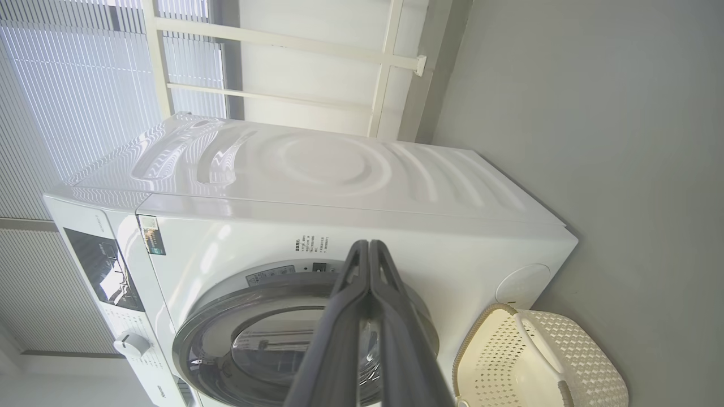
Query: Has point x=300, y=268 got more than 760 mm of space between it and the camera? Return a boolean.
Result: False
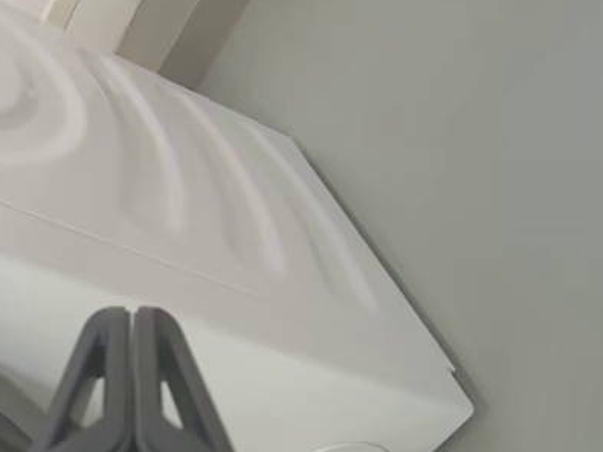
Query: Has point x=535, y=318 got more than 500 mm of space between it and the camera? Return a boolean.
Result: True
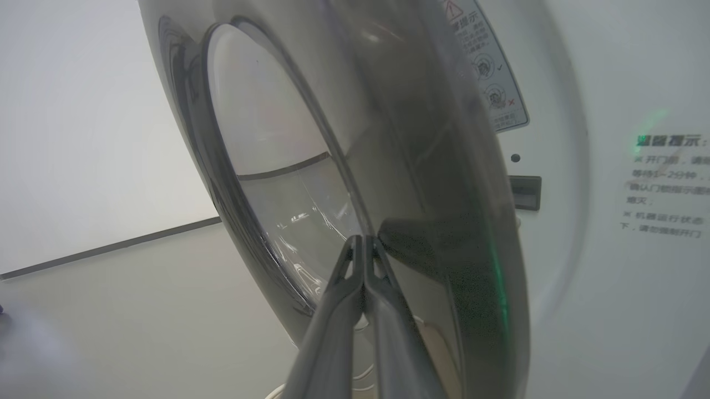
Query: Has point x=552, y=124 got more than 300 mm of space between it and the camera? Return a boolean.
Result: False
